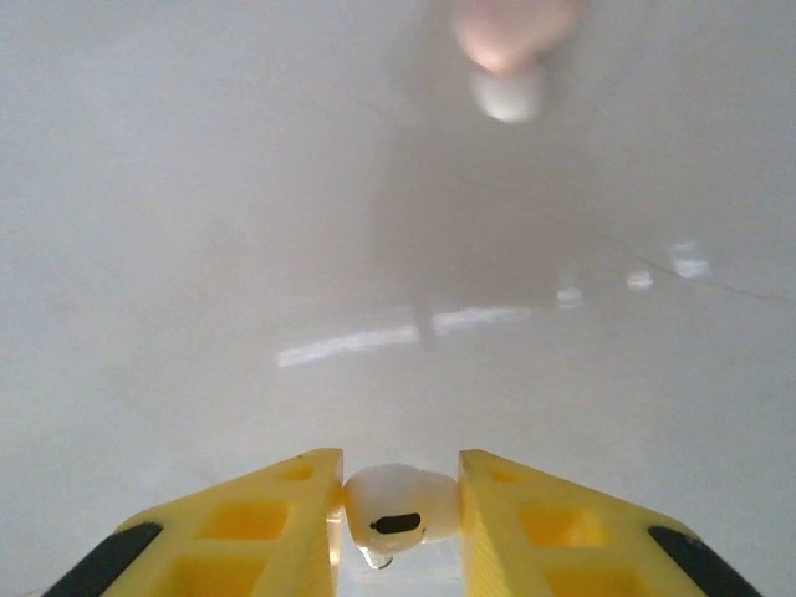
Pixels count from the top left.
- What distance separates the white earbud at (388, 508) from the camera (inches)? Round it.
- 3 in
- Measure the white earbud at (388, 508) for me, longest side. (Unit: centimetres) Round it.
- 2 cm
